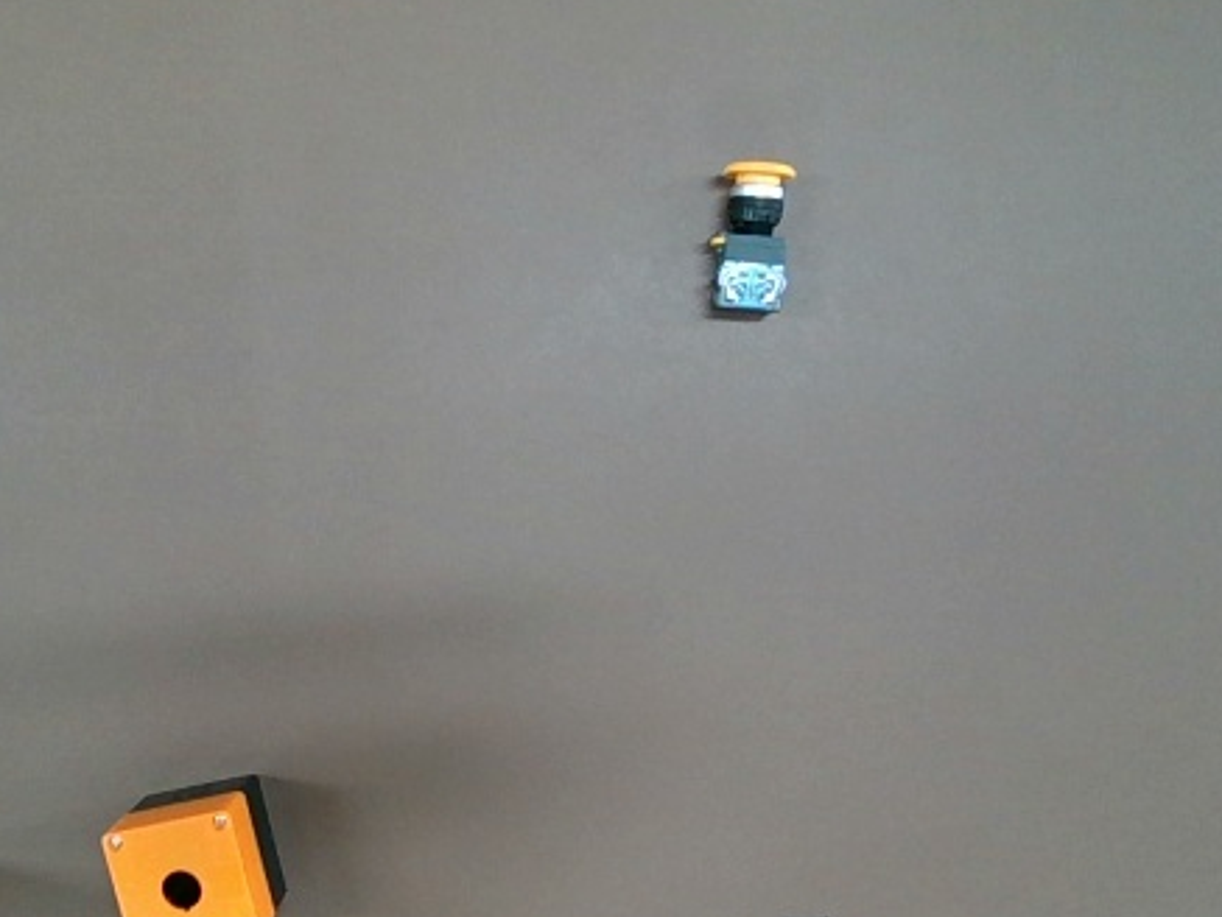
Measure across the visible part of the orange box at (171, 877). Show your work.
Actual size ≈ 8.7 cm
Endpoints: (115, 891), (276, 853)
Apparent size = √((276 - 115)² + (891 - 853)²) = 165 px
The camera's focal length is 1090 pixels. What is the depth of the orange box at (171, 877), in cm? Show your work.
Depth = focal length × actual size / apparent size = 1090 × 8.7 / 165 = 57.5 cm
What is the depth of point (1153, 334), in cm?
60.5
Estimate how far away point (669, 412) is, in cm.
61.2
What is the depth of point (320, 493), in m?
0.619
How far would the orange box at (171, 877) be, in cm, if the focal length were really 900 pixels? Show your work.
Depth = focal length × actual size / apparent size = 900 × 8.7 / 165 = 47.5 cm
